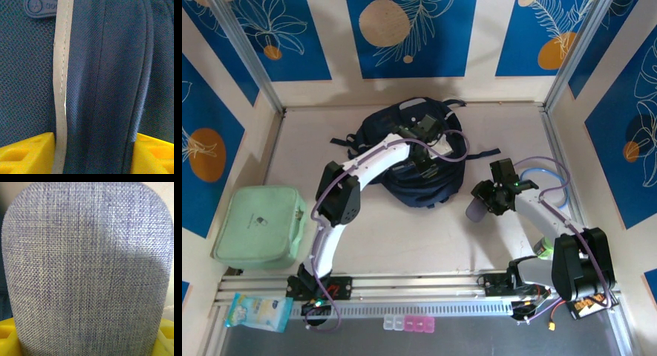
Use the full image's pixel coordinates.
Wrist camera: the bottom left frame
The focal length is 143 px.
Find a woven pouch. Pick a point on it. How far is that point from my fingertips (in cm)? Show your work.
Where the fingertips would meet: pixel (86, 320), depth ≈ 9.4 cm
Woven pouch: pixel (85, 273), depth ≈ 4.9 cm
Forward = object depth - fingertip depth = 4.9 - 9.4 = -4.5 cm
Right of the fingertips ≈ -0.1 cm
Down from the fingertips ≈ -3.3 cm
Straight-line distance = √(forward² + right² + down²) = √((-4.5)² + (-0.1)² + (-3.3)²) = 5.6 cm
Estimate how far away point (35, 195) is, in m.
0.047
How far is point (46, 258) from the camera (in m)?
0.049
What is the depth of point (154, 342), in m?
0.060
